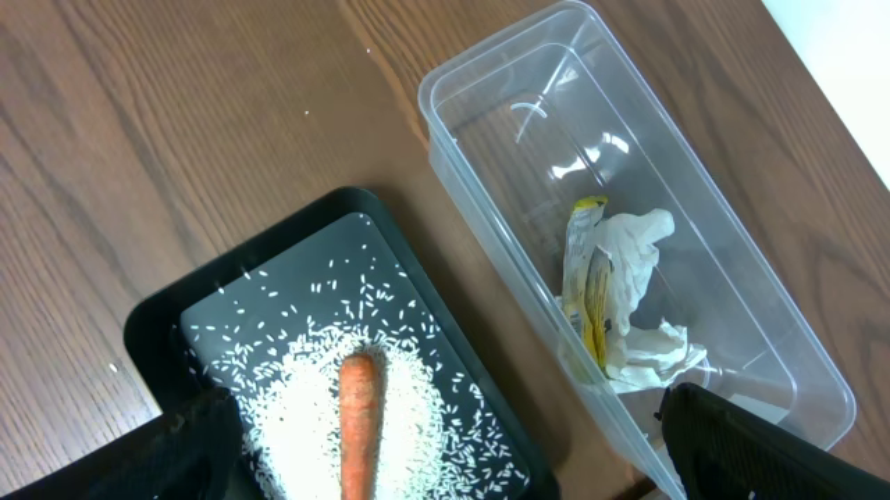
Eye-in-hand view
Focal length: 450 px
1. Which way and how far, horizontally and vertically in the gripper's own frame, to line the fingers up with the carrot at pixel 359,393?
Go 6.0 cm left and 15.3 cm down.
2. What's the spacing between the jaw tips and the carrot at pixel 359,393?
23.3 cm away.
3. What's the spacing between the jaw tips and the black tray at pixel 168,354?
30.0 cm away.
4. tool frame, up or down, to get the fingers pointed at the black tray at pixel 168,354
Go down.
